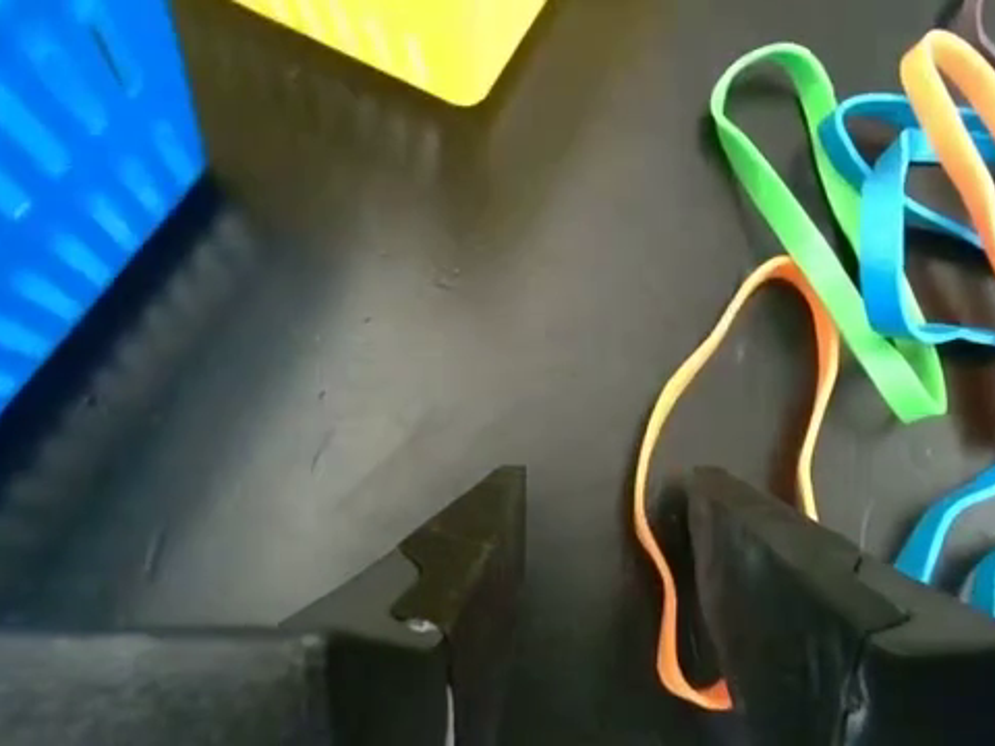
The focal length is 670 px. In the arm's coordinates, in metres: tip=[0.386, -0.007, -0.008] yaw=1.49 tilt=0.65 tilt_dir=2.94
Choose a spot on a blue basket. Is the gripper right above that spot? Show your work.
Blue basket: pixel (44, 158)
Spot straight below the gripper: (609, 499)
Gap right in the picture ≈ -0.075 m
Gap up in the picture ≈ 0.035 m
Picture right, in the arm's axes = (cos(yaw), sin(yaw)) = (cos(1.49), sin(1.49)) = (0.081, 0.997)
Picture up, in the arm's axes = (-sin(yaw), cos(yaw)) = (-0.997, 0.081)
Move = gap right × picture right + gap up × picture up = -0.075 × (0.081, 0.997) + 0.035 × (-0.997, 0.081) = (-0.041, -0.072) m
Target = tip + move = (0.386, -0.007) + (-0.041, -0.072) = (0.345, -0.079) m
Distance to move = √((-0.041)² + (-0.072)²) = 0.083 m
Lined up (within 0.02 m)? 0.083 ≥ 0.02, so no
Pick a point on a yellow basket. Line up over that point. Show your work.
Yellow basket: pixel (442, 42)
Spot straight below the gripper: (609, 499)
Gap right in the picture ≈ -0.030 m
Gap up in the picture ≈ 0.071 m
Picture right, in the arm's axes = (cos(yaw), sin(yaw)) = (cos(1.49), sin(1.49)) = (0.081, 0.997)
Picture up, in the arm's axes = (-sin(yaw), cos(yaw)) = (-0.997, 0.081)
Move = gap right × picture right + gap up × picture up = -0.030 × (0.081, 0.997) + 0.071 × (-0.997, 0.081) = (-0.073, -0.024) m
Target = tip + move = (0.386, -0.007) + (-0.073, -0.024) = (0.313, -0.031) m
Distance to move = √((-0.073)² + (-0.024)²) = 0.077 m
Already lined up (within 0.02 m)? 0.077 ≥ 0.02, so no
